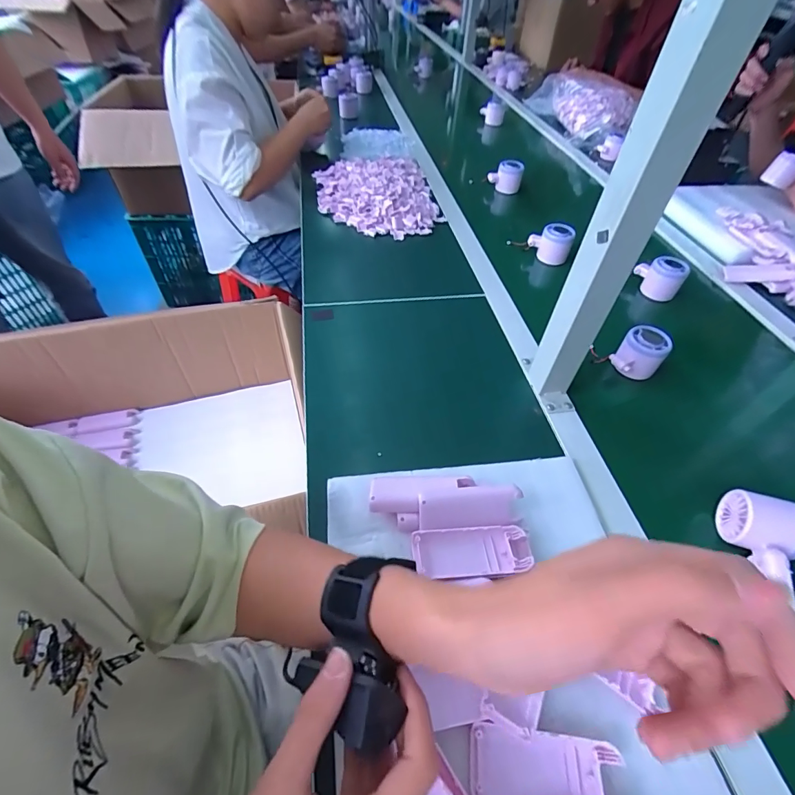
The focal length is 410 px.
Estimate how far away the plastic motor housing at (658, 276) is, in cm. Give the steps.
Endpoints: (633, 272), (690, 272)
Physical span: about 9.7 cm
Apparent span = 690 - 633 = 57 px
Distance from the camera = focal length * physical span / apparent span = 410 * 9.7 / 57 = 69.8 cm
